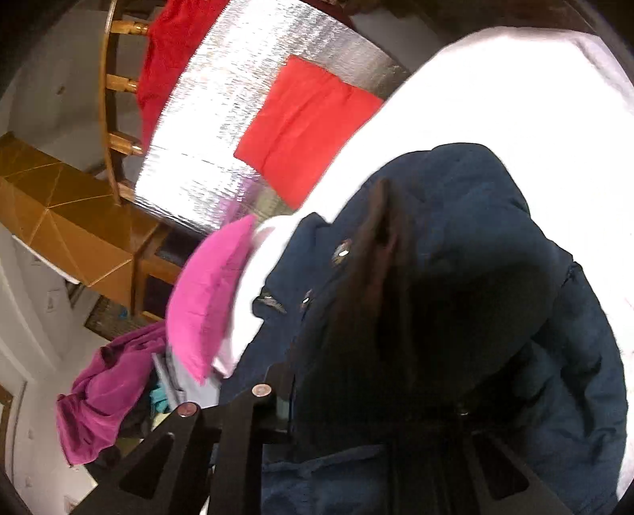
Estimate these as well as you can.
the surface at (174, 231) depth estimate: 94.6 centimetres
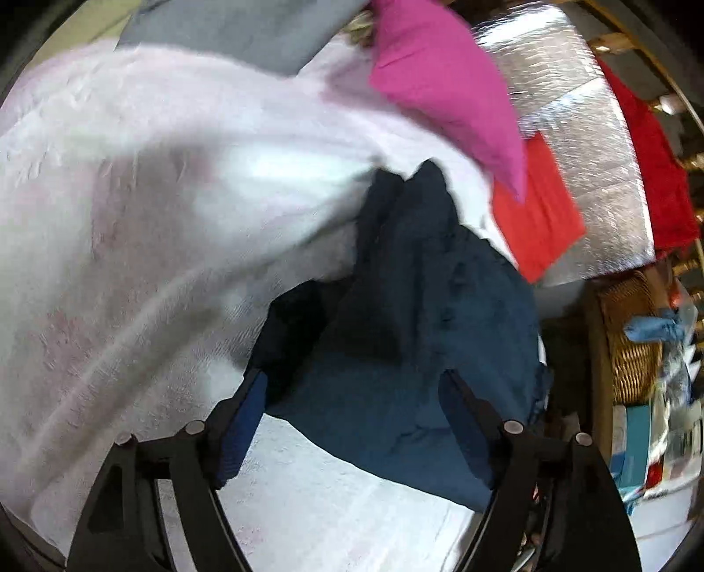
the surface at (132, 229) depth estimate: 12.6 centimetres
